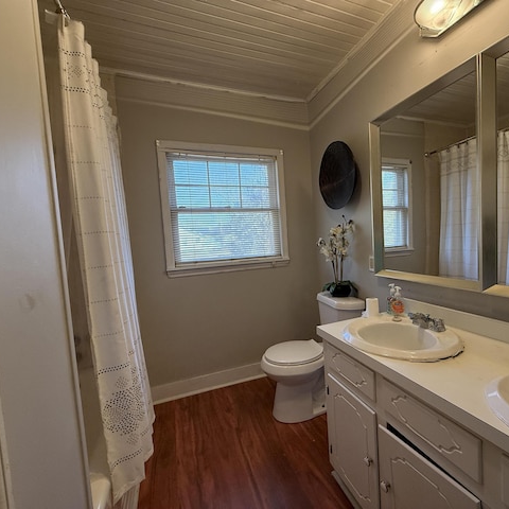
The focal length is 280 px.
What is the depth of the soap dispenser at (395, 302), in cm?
147.0
